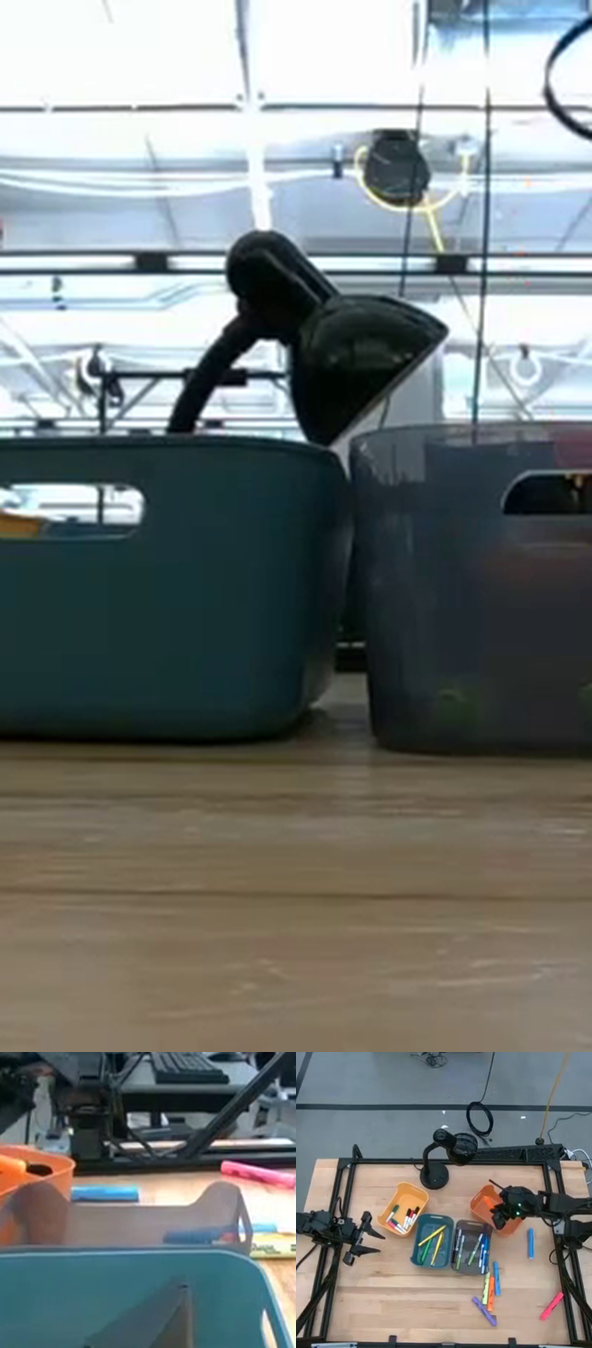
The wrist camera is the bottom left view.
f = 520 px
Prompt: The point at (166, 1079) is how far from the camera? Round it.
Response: The depth of the point at (166, 1079) is 43 in.

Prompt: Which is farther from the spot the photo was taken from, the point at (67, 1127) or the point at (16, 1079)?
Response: Between the point at (16, 1079) and the point at (67, 1127), the one that lies farther from the camera is the point at (67, 1127).

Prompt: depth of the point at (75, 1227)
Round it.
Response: From the lens, the point at (75, 1227) is about 19 in away.

